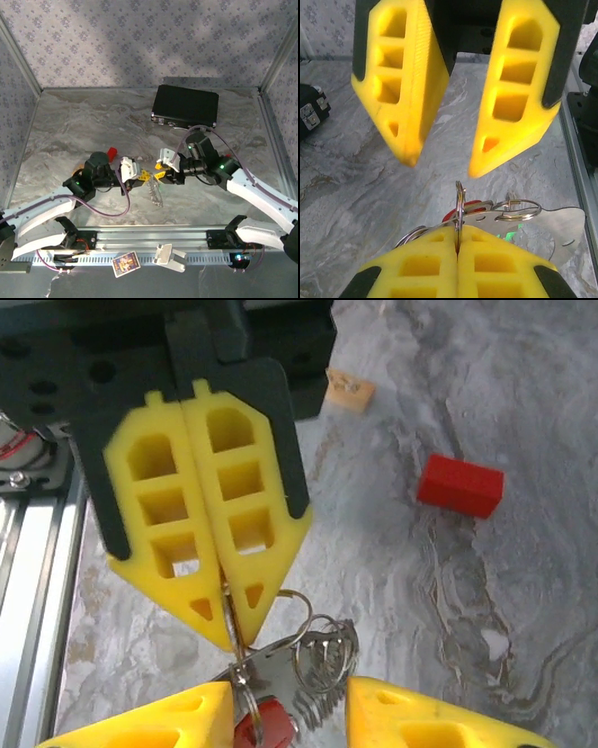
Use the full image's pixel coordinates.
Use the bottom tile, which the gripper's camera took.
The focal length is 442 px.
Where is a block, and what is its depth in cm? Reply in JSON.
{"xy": [460, 484], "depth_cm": 34.2}
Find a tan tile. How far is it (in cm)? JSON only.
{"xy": [348, 389], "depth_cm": 42.3}
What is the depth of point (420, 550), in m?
0.34
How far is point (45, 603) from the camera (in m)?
0.31
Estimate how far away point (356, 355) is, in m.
0.47
